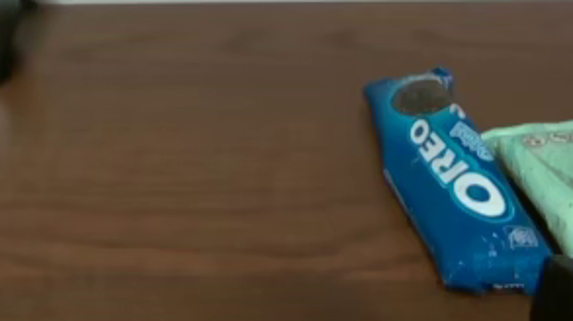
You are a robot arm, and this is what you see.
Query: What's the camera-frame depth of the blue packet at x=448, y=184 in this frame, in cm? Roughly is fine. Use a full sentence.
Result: In this image, the depth of the blue packet at x=448, y=184 is roughly 33 cm.
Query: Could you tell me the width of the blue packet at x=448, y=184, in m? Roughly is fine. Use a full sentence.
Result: To fit around the blue packet at x=448, y=184, the fingers should spread 0.05 m.
